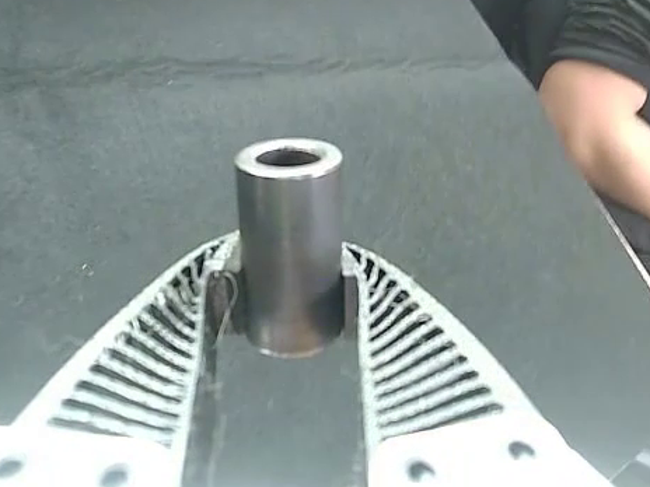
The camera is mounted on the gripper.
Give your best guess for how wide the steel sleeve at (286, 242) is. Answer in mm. 19 mm
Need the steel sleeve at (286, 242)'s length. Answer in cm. 4.3 cm
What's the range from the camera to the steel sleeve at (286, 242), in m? 0.116 m
